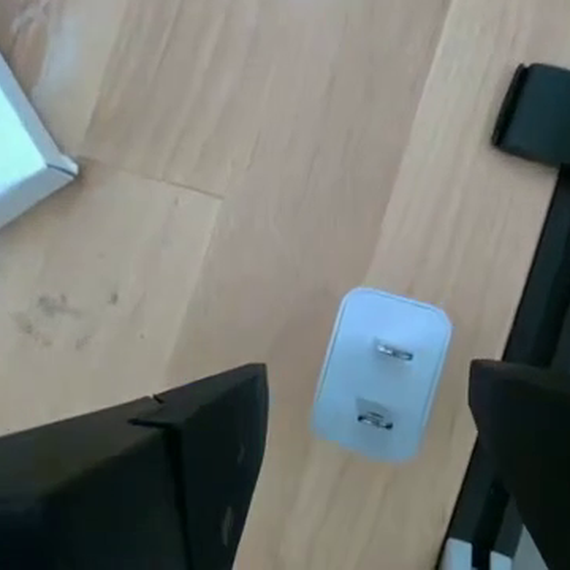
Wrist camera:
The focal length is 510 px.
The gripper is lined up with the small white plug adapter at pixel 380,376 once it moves 0.3 centimeters right and 0.3 centimeters up.
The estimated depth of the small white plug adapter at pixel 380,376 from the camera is 10.5 centimeters.
